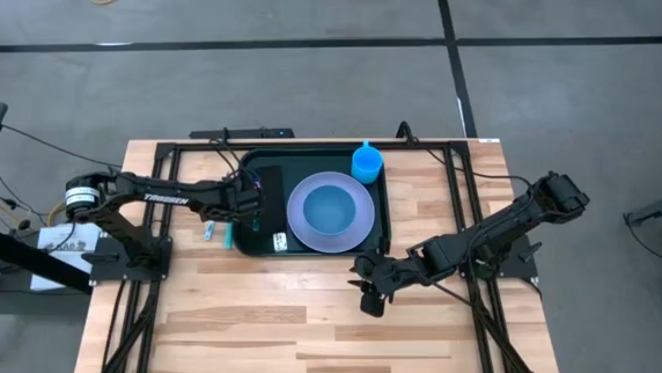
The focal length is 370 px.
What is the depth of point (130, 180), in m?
0.696
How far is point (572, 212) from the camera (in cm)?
67.0
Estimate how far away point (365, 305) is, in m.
0.801
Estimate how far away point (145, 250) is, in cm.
89.8
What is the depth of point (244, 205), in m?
0.874
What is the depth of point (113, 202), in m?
0.686
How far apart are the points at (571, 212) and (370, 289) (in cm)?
41.4
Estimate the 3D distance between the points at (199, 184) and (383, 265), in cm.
42.3
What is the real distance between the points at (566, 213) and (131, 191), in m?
0.792
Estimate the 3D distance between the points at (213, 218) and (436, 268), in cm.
50.4
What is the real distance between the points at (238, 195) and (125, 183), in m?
0.255
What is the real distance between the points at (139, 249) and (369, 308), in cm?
56.1
